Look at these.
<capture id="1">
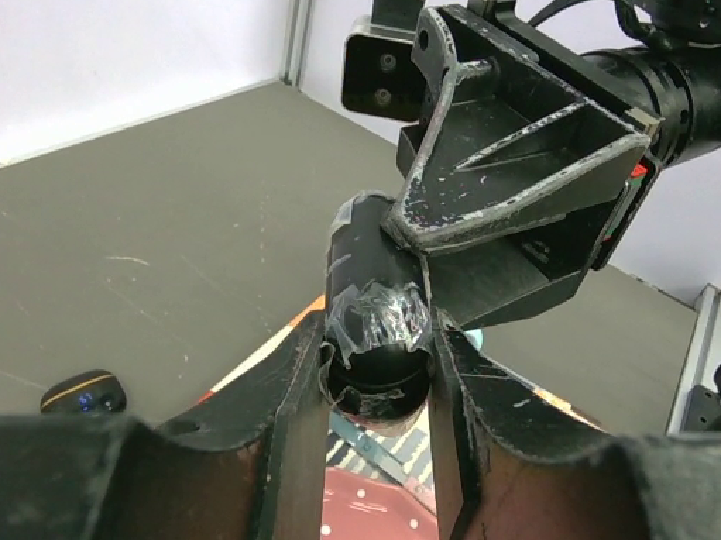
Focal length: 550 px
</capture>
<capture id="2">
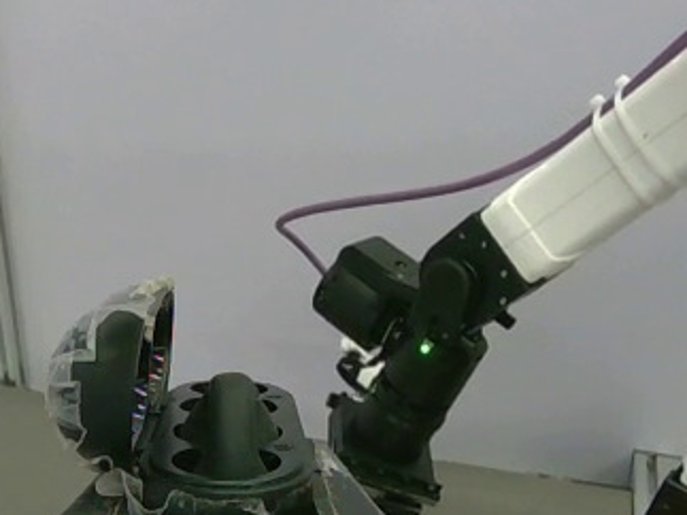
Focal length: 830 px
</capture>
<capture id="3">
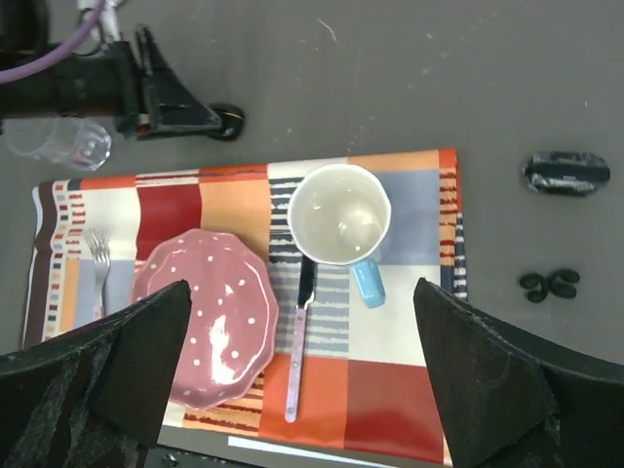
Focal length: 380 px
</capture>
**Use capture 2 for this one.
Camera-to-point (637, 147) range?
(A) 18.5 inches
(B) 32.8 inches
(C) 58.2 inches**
(A) 18.5 inches

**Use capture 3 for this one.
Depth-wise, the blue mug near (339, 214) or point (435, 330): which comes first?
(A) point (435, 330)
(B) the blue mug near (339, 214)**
(A) point (435, 330)

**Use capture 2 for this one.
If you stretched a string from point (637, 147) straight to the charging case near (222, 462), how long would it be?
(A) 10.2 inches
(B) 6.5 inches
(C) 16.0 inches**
(C) 16.0 inches

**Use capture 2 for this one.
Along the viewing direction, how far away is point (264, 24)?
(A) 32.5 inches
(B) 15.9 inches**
(A) 32.5 inches

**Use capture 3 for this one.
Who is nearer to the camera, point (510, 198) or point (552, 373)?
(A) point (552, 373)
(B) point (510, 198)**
(A) point (552, 373)

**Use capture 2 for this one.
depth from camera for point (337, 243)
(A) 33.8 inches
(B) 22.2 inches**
(A) 33.8 inches

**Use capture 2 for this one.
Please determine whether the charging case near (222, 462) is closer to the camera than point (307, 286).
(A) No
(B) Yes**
(B) Yes

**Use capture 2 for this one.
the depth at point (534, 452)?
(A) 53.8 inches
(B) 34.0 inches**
(B) 34.0 inches

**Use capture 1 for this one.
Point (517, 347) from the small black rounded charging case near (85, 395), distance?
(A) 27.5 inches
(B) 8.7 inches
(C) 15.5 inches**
(C) 15.5 inches

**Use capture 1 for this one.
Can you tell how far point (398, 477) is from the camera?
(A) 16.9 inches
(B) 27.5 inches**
(A) 16.9 inches

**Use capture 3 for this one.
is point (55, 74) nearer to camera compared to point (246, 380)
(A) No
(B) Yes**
(B) Yes

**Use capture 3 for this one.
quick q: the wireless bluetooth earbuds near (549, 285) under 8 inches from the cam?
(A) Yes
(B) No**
(B) No

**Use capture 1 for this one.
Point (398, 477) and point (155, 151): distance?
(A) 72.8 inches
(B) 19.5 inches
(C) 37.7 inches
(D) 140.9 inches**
(B) 19.5 inches

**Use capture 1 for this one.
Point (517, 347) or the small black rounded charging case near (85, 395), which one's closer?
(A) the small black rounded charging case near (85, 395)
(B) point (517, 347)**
(A) the small black rounded charging case near (85, 395)

